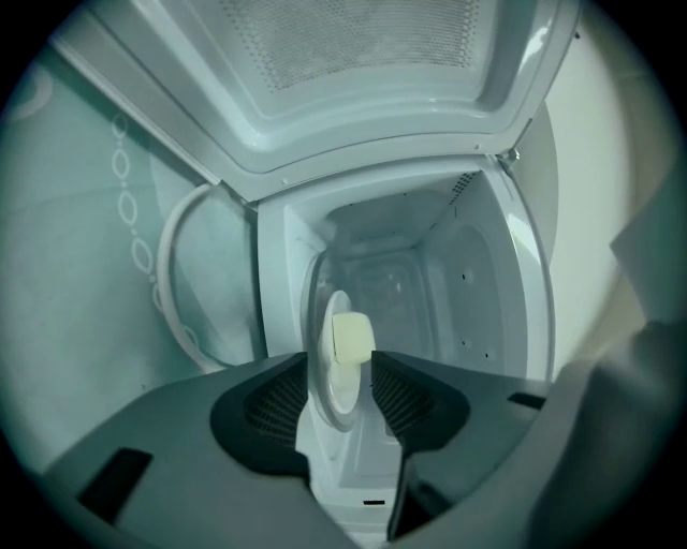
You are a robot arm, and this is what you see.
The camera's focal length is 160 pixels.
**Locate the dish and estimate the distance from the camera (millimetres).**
(326, 370), 123 millimetres

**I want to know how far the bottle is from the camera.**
There isn't a bottle in this view.

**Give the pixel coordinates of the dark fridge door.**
The camera can't see the dark fridge door from here.

